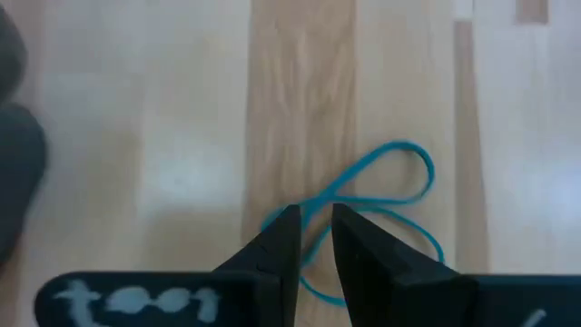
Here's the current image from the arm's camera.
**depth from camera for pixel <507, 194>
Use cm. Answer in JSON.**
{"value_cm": 13}

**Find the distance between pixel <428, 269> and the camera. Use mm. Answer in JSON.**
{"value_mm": 61}

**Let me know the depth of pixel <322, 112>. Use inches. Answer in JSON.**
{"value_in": 5}

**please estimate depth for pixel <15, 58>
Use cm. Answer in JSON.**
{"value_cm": 12}

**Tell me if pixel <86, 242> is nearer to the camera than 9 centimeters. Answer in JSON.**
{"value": false}

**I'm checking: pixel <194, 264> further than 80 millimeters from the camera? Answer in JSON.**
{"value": true}

